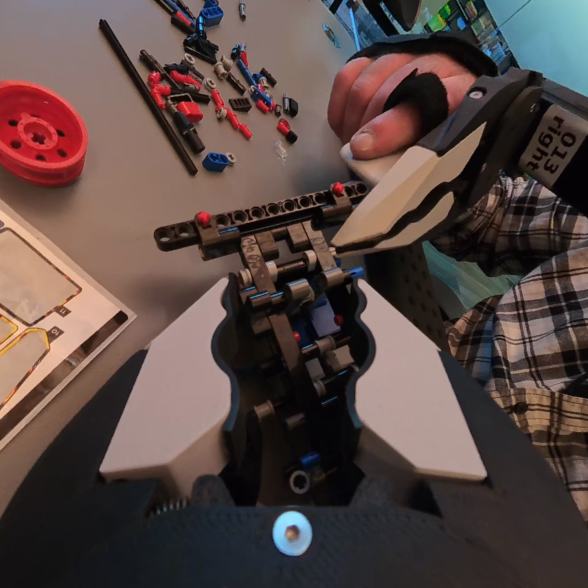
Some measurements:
[request] At what distance from the camera does the spot at pixel <516, 317> appear? Round it.
[reply] 31cm.
[request] ok so the spot at pixel <530, 0> and the spot at pixel <224, 195>, which one is further away from the camera in this shot
[reply] The spot at pixel <530, 0>.
[request] What's the camera depth reading for the spot at pixel <582, 161>? Round it.
[reply] 19cm.
[request] what depth is the spot at pixel <75, 56> at
Round it.
[reply] 17cm.
[request] distance from camera to the spot at pixel <323, 248>? Round it.
[reply] 15cm.
[request] Would the spot at pixel <545, 147> be more than 46cm from the camera in this shot?
[reply] Nope.
